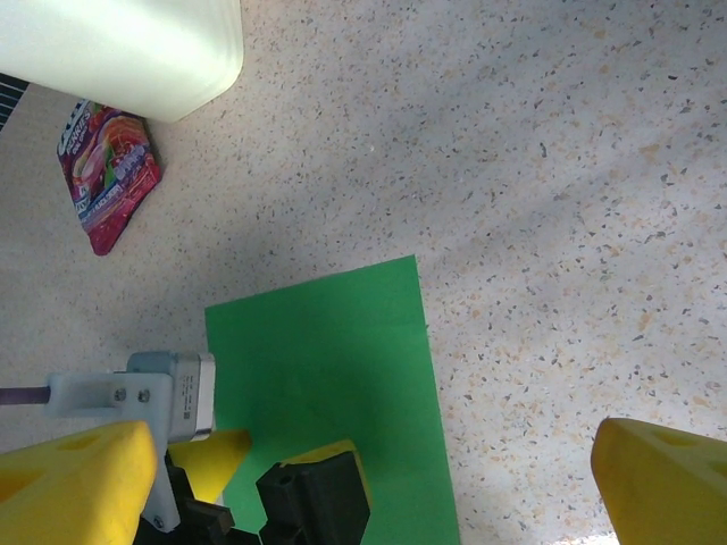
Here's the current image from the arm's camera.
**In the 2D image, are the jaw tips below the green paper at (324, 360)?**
Yes.

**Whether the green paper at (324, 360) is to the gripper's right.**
No.

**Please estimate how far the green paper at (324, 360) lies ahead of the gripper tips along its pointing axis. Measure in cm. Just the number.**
17.0

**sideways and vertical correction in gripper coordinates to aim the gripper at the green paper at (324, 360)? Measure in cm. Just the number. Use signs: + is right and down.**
-2.9, 10.6

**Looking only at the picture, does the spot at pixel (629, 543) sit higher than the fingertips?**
No.

